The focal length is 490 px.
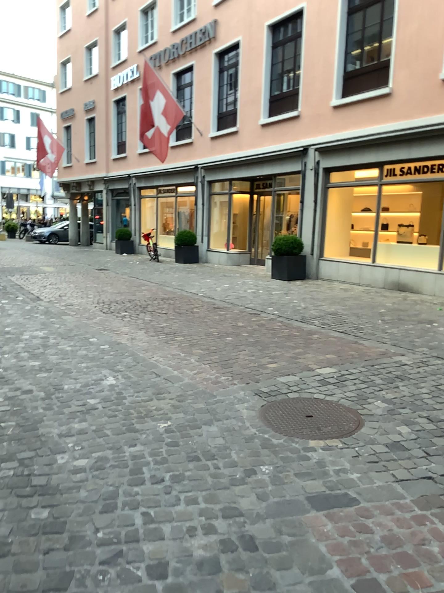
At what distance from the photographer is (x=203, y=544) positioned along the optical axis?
2.06 metres

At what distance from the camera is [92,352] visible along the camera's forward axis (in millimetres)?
4934

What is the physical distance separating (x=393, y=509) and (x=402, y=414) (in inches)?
48.5

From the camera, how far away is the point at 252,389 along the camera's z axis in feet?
13.2

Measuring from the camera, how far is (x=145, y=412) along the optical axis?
3.46 metres

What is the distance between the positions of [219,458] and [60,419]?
1.16 m

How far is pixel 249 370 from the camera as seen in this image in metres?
4.50

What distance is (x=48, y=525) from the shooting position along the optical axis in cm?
213

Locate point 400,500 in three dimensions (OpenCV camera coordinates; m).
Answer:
(0.88, 1.04, 2.42)

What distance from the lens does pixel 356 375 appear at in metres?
4.35

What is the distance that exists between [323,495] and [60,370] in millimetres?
2681

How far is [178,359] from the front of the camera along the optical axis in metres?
4.82

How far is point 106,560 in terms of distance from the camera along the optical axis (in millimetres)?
1935

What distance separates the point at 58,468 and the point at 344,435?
1.75 meters

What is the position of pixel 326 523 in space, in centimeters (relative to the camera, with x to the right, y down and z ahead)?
(48, 106, 222)

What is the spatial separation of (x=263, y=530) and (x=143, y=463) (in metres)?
0.84

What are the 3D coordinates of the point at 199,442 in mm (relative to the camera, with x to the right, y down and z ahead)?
(-137, 937, 3021)
